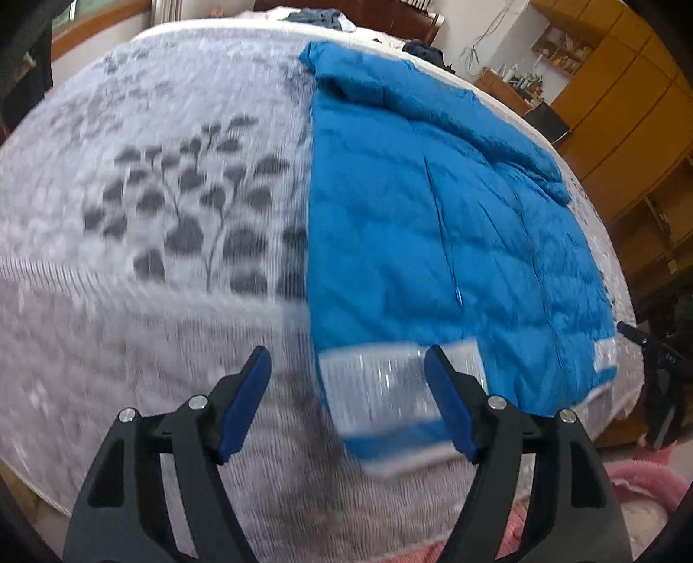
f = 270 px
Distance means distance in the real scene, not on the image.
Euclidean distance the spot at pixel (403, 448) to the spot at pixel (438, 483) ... 5.6 cm
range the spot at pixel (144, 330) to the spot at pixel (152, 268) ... 4.0 cm
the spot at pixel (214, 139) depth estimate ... 18.7 cm
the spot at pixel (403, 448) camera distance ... 11.4 cm
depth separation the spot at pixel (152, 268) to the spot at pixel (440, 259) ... 4.0 cm
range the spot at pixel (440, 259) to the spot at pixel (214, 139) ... 21.1 cm
